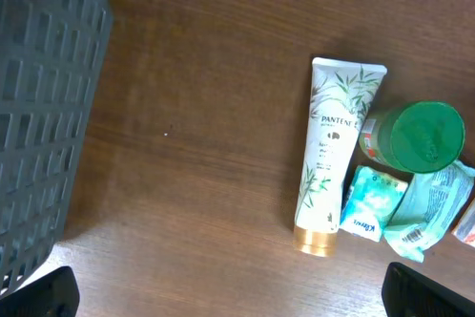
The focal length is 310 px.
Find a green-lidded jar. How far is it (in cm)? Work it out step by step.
Pixel: (413, 134)
Opposite edges: (412, 103), (412, 172)
Span in the image = 172 − 103 = 69 px
True span ≈ 6.1 cm
Depth = focal length × true span / span in the image = 310 × 6.1 / 69 = 27.4 cm
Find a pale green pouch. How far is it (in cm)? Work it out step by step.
Pixel: (436, 197)
Opposite edges: (402, 256), (455, 160)
Span in the image = √((455 − 402)² + (256 − 160)²) = 110 px
True span ≈ 12.0 cm
Depth = focal length × true span / span in the image = 310 × 12.0 / 110 = 33.8 cm
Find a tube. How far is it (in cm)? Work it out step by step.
Pixel: (347, 81)
Opposite edges: (326, 255), (350, 62)
Span in the image = √((350 − 326)² + (255 − 62)²) = 194 px
True span ≈ 21.1 cm
Depth = focal length × true span / span in the image = 310 × 21.1 / 194 = 33.7 cm
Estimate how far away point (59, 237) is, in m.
0.390
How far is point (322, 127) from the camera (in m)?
0.329
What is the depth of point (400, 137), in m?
0.276
